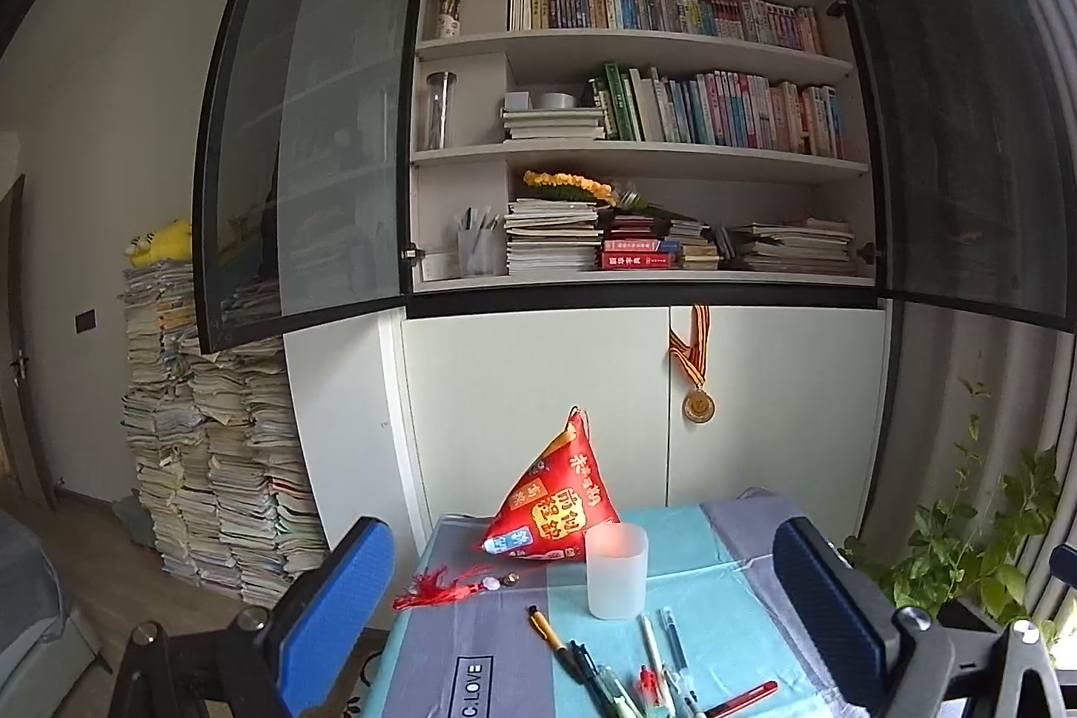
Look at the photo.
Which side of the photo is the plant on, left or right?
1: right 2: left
1
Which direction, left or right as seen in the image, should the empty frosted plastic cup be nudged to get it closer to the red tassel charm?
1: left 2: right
1
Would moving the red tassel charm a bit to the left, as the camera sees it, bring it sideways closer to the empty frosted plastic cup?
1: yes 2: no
2
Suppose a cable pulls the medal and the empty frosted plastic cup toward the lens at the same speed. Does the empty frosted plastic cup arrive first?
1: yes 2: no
1
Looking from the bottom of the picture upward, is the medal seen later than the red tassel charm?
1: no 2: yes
2
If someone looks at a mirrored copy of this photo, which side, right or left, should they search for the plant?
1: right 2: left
2
